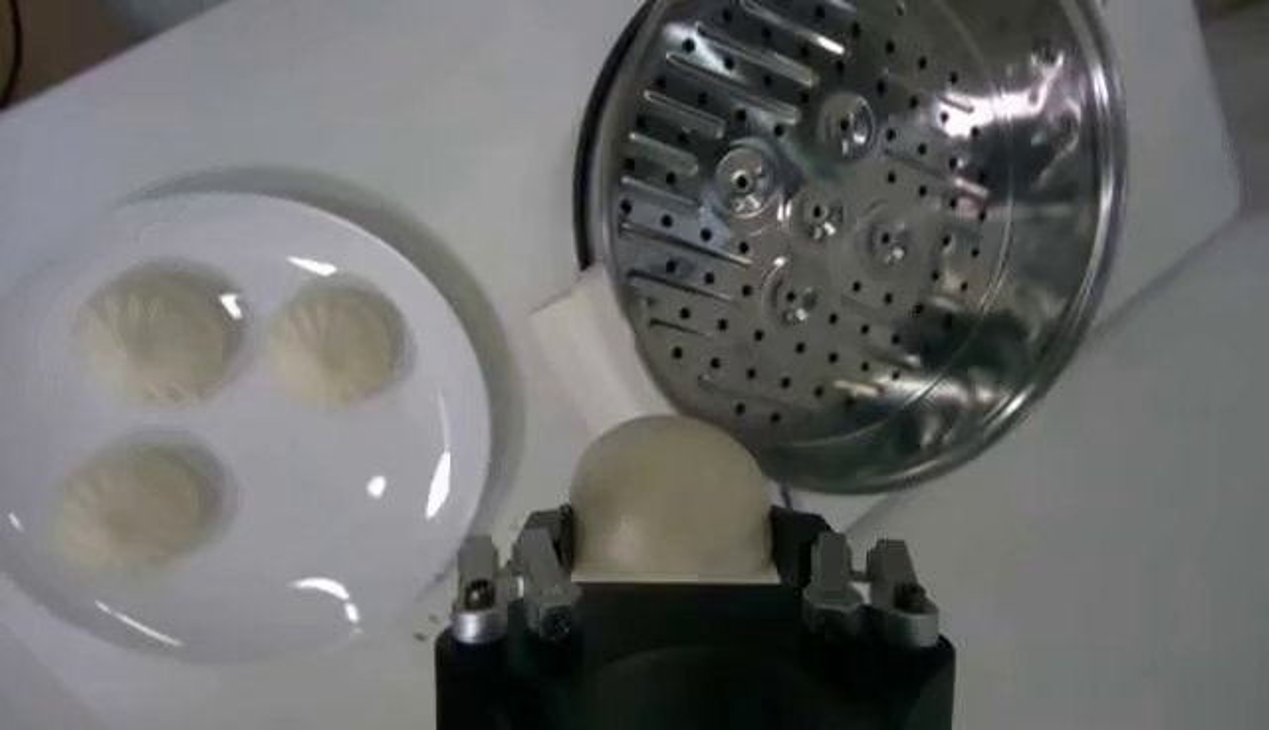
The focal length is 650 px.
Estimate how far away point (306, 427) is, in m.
0.46
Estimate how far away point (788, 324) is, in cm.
39.7
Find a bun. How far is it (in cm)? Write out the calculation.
Location: (669, 496)
Edges: (570, 497), (772, 497)
Size in pixels = 772 − 570 = 202 px
Physical size ≈ 7.1 cm
Depth = focal length × physical size ÷ size in pixels = 650 × 7.1 ÷ 202 = 22.8 cm
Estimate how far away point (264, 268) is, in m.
0.43
